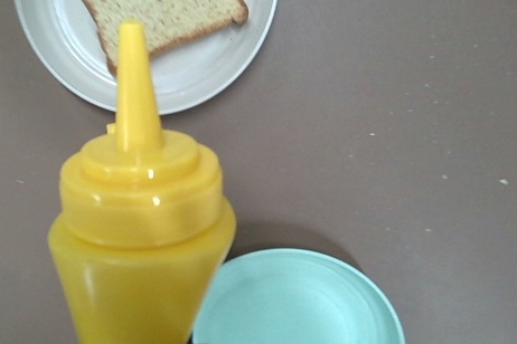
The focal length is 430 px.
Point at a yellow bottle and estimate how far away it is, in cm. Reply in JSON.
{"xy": [141, 236], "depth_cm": 9.2}
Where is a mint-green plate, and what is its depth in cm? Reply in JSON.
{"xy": [298, 309], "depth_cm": 37.8}
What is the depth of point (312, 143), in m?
0.354
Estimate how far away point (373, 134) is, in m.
0.348
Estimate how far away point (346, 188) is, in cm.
35.8
